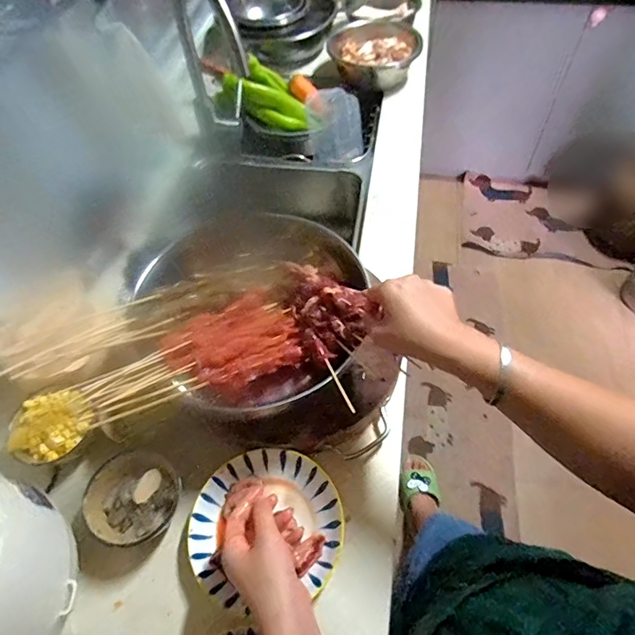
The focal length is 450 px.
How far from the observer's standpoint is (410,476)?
50.63 inches

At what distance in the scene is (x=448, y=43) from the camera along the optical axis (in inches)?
71.11

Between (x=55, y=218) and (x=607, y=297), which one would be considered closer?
(x=55, y=218)

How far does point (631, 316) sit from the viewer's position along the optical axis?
154.0 cm

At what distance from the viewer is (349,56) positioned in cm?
106.3

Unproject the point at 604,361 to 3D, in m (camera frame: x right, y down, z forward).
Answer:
(0.950, 0.146, 1.500)

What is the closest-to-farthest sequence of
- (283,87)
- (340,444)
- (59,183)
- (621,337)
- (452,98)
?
(340,444), (59,183), (283,87), (621,337), (452,98)

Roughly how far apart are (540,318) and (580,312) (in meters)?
0.127

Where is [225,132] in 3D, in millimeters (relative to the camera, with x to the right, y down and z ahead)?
(-189, -382, 935)

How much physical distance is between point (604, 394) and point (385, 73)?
881mm

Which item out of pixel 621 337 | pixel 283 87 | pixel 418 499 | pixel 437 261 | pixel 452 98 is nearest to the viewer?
pixel 283 87

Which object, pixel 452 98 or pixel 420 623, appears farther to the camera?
pixel 452 98

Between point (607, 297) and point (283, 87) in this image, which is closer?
point (283, 87)

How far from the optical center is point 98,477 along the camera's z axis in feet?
1.807

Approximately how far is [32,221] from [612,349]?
1648mm

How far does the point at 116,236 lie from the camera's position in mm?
771

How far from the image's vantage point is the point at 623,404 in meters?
0.378

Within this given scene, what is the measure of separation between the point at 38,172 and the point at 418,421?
3.826 ft

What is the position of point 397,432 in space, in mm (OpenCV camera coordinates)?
(106, 152, 602)

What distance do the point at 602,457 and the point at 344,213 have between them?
2.321ft

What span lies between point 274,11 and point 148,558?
1185 millimetres

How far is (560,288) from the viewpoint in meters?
1.600

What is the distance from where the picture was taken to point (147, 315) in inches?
22.60
